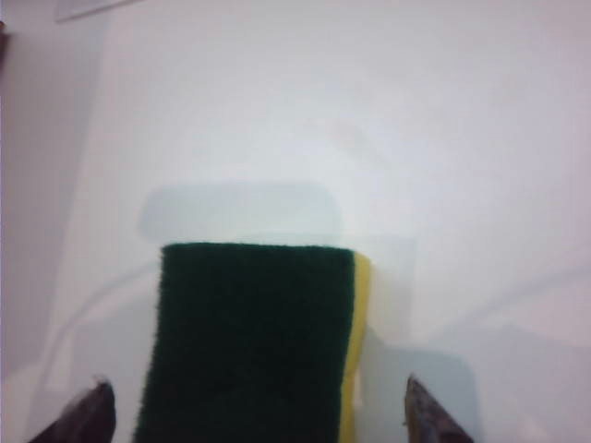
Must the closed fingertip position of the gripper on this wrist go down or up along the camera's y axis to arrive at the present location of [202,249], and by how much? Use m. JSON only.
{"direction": "up", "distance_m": 0.027}

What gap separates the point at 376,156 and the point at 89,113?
159 mm

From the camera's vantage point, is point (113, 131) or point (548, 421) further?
point (113, 131)

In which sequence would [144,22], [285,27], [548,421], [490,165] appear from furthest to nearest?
[144,22] → [285,27] → [490,165] → [548,421]

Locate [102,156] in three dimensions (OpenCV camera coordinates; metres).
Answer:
(-0.101, -0.033, 0.215)

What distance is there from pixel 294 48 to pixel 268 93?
25 mm

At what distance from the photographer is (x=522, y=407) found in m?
0.130

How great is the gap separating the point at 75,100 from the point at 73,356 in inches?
5.38

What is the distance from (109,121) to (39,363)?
122mm

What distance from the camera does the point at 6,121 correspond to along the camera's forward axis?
24.7cm

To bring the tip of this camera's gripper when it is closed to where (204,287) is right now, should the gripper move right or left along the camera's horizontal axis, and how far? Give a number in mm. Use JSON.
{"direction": "left", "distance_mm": 24}

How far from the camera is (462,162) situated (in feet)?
0.512

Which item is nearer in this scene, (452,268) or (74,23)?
(452,268)

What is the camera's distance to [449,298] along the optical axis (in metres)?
0.145

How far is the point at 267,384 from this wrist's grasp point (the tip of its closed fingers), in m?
0.036

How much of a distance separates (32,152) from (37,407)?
133 millimetres

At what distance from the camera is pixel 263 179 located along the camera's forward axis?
18.2 centimetres

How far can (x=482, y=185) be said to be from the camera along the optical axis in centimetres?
15.2

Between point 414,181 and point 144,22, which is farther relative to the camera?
point 144,22

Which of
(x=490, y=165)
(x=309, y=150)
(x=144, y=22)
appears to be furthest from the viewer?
(x=144, y=22)

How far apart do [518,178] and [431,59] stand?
6.0 centimetres

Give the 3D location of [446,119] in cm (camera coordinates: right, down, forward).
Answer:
(5.6, -3.9, 16.3)

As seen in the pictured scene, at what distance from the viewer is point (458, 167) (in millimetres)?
156

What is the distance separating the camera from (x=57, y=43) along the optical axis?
251 millimetres

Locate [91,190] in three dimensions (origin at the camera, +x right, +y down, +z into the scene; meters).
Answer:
(-0.105, -0.015, 0.212)

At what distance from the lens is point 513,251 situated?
5.61 inches

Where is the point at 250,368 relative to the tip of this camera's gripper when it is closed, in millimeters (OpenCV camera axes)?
(-7, 9, 36)
